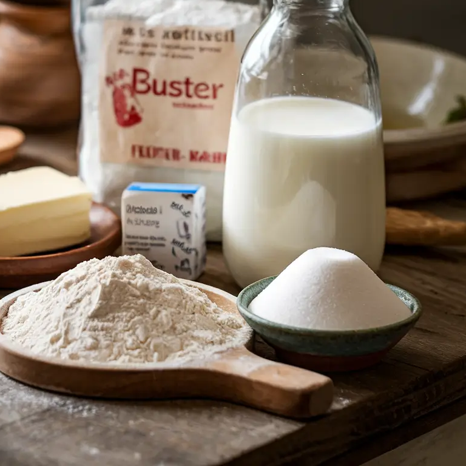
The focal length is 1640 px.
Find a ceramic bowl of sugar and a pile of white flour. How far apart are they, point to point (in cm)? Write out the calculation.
Ceramic bowl of sugar: at (329, 312), depth: about 96.9 cm
Pile of white flour: at (122, 316), depth: about 98.2 cm
Difference across the image: about 12.3 cm
Depth difference = 98.2 - 96.9 = 1.3 cm
Total distance = sqrt(difference across the image^2 + depth difference^2) = sqrt(12.3^2 + 1.3^2) = 12.4 cm
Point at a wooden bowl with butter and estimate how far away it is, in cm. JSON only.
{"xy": [6, 264], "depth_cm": 110.1}
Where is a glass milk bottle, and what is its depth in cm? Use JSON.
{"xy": [304, 127], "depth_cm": 107.4}
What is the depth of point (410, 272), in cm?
115.6
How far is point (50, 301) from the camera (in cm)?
100.9
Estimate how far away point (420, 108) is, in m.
1.364
